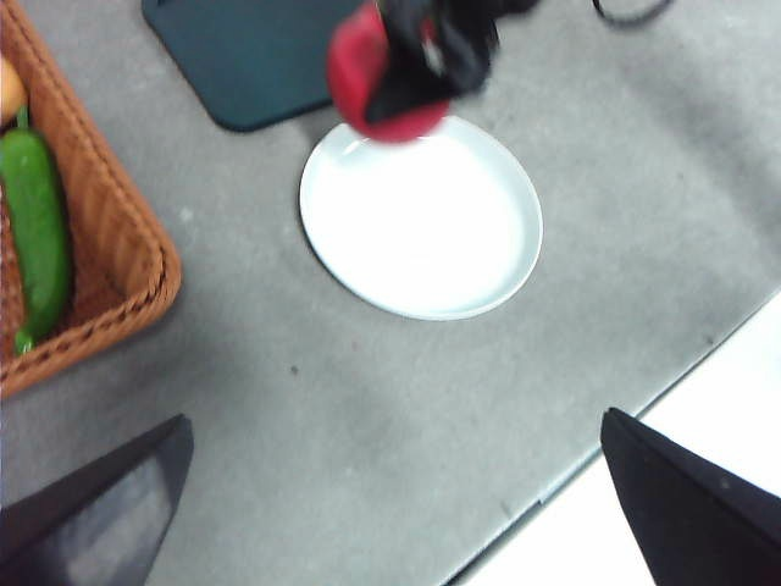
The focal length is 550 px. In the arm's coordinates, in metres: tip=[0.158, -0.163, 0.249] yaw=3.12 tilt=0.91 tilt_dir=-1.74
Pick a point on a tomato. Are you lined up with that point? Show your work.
Tomato: pixel (360, 79)
Where the gripper would land if it went straight down: (330, 551)
Offset right in the picture ≈ -0.006 m (measured in the arm's xy plane; from this camera angle, the point appears right of the landing spot)
Offset up in the picture ≈ 0.226 m
Picture right, in the arm's axes = (cos(yaw), sin(yaw)) = (cos(3.12), sin(3.12)) = (-1.000, 0.022)
Picture up, in the arm's axes = (-sin(yaw), cos(yaw)) = (-0.022, -1.000)
Move = offset right * picture right + offset up * picture up = -0.006 * (-1.000, 0.022) + 0.226 * (-0.022, -1.000) = (0.001, -0.226) m
Target = tip + move = (0.158, -0.163) + (0.001, -0.226) = (0.159, -0.389) m
Length of the move = sqrt(0.001^2 + (-0.226)^2) = 0.226 m
Lined up (within 0.02 m)? 0.226 >= 0.02, so no
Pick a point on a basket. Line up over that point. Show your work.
Basket: pixel (116, 233)
Where the gripper would land if it went straight down: (330, 551)
Offset right in the picture ≈ -0.139 m
Offset up in the picture ≈ 0.162 m
Picture right, in the arm's axes = (cos(yaw), sin(yaw)) = (cos(3.12), sin(3.12)) = (-1.000, 0.022)
Picture up, in the arm's axes = (-sin(yaw), cos(yaw)) = (-0.022, -1.000)
Move = offset right * picture right + offset up * picture up = -0.139 * (-1.000, 0.022) + 0.162 * (-0.022, -1.000) = (0.135, -0.165) m
Target = tip + move = (0.158, -0.163) + (0.135, -0.165) = (0.293, -0.328) m
Length of the move = sqrt(0.135^2 + (-0.165)^2) = 0.213 m
Lined up already (within 0.02 m)? 0.213 >= 0.02, so no
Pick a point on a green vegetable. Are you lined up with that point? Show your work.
Green vegetable: pixel (37, 233)
Where the gripper would land if it went straight down: (330, 551)
Offset right in the picture ≈ -0.185 m
Offset up in the picture ≈ 0.163 m
Picture right, in the arm's axes = (cos(yaw), sin(yaw)) = (cos(3.12), sin(3.12)) = (-1.000, 0.022)
Picture up, in the arm's axes = (-sin(yaw), cos(yaw)) = (-0.022, -1.000)
Move = offset right * picture right + offset up * picture up = -0.185 * (-1.000, 0.022) + 0.163 * (-0.022, -1.000) = (0.181, -0.167) m
Target = tip + move = (0.158, -0.163) + (0.181, -0.167) = (0.339, -0.330) m
Length of the move = sqrt(0.181^2 + (-0.167)^2) = 0.246 m
Lined up (within 0.02 m)? 0.246 >= 0.02, so no
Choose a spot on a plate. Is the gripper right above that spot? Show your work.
Plate: pixel (427, 233)
Where the gripper would land if it went straight down: (330, 551)
Offset right in the picture ≈ 0.060 m
Offset up in the picture ≈ 0.220 m
Picture right, in the arm's axes = (cos(yaw), sin(yaw)) = (cos(3.12), sin(3.12)) = (-1.000, 0.022)
Picture up, in the arm's axes = (-sin(yaw), cos(yaw)) = (-0.022, -1.000)
Move = offset right * picture right + offset up * picture up = 0.060 * (-1.000, 0.022) + 0.220 * (-0.022, -1.000) = (-0.065, -0.219) m
Target = tip + move = (0.158, -0.163) + (-0.065, -0.219) = (0.093, -0.382) m
Length of the move = sqrt((-0.065)^2 + (-0.219)^2) = 0.228 m
Lined up (within 0.02 m)? 0.228 >= 0.02, so no
